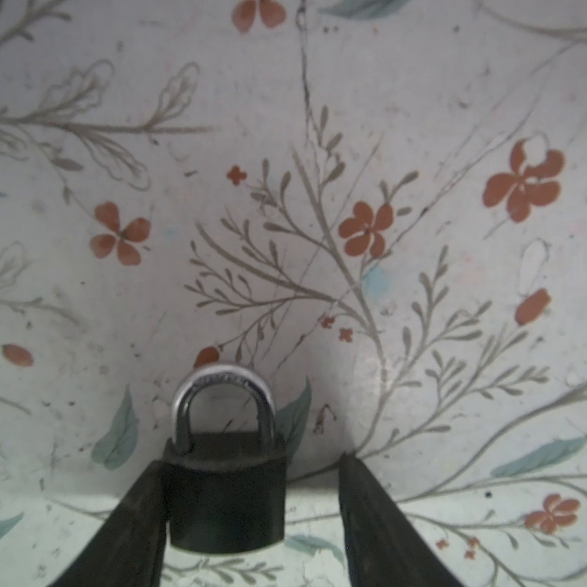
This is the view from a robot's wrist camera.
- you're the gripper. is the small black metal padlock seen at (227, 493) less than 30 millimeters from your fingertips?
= Yep
